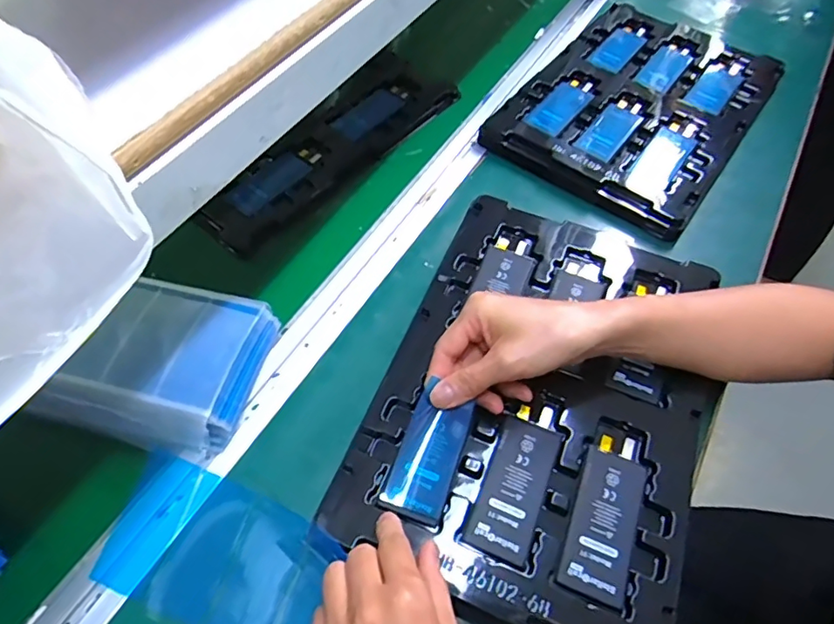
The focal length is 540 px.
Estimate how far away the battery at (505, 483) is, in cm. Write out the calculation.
Edges: (539, 426), (490, 555)
True size ≈ 9.8 cm
Size in the image = √((539 - 490)² + (555 - 426)²) = 138 px
Depth = focal length × true size / size in the image = 540 × 9.8 / 138 = 38.3 cm
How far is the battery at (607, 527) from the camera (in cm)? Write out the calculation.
Edges: (622, 458), (588, 598)
True size ≈ 9.8 cm
Size in the image = √((622 - 588)² + (598 - 458)²) = 144 px
Depth = focal length × true size / size in the image = 540 × 9.8 / 144 = 36.8 cm
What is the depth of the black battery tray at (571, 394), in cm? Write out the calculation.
Edges: (315, 522), (719, 274)
True size ≈ 37.1 cm
Size in the image = √((719 - 315)² + (522 - 274)²) = 474 px
Depth = focal length × true size / size in the image = 540 × 37.1 / 474 = 42.3 cm
